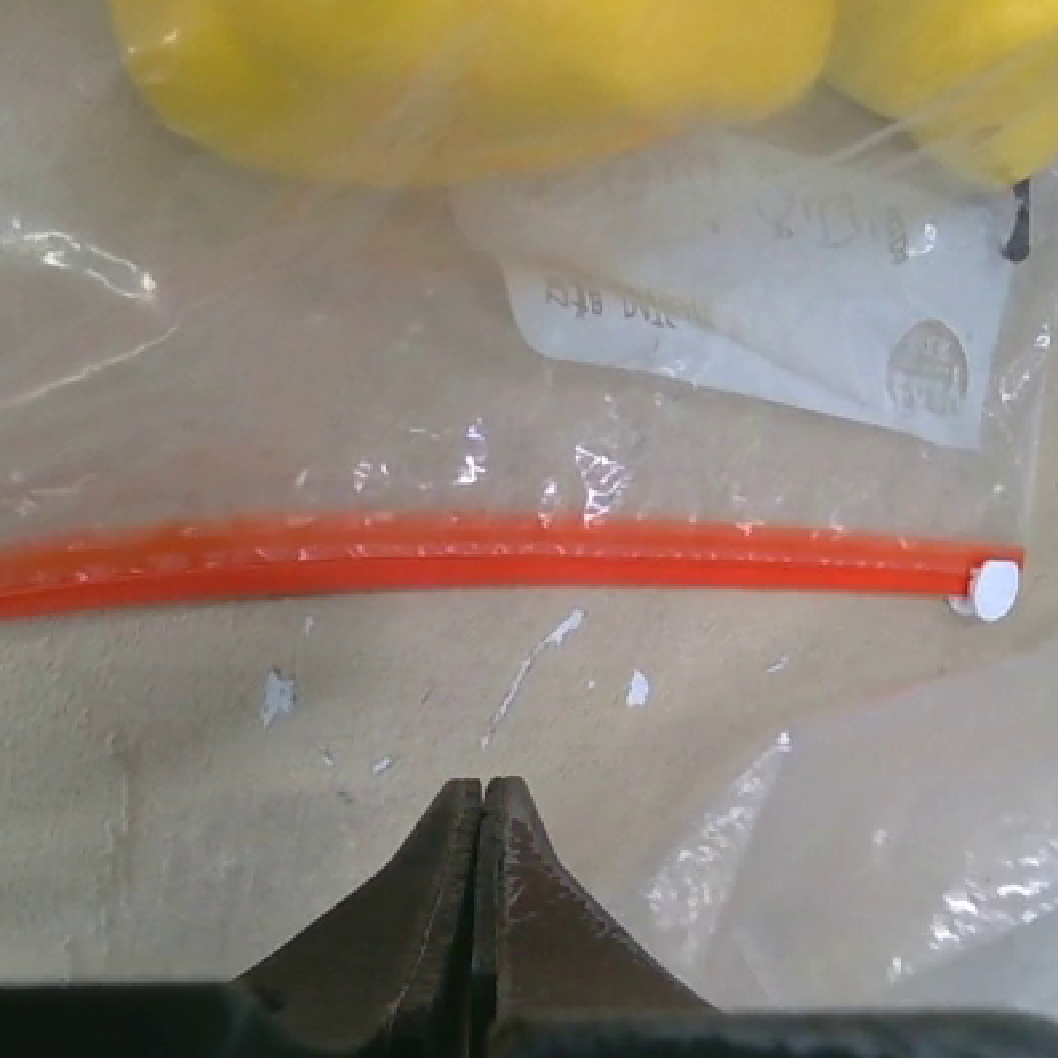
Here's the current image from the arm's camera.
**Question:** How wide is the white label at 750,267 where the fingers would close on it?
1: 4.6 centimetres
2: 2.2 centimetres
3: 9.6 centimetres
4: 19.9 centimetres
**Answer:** 1

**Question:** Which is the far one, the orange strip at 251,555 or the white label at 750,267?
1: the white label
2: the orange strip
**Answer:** 1

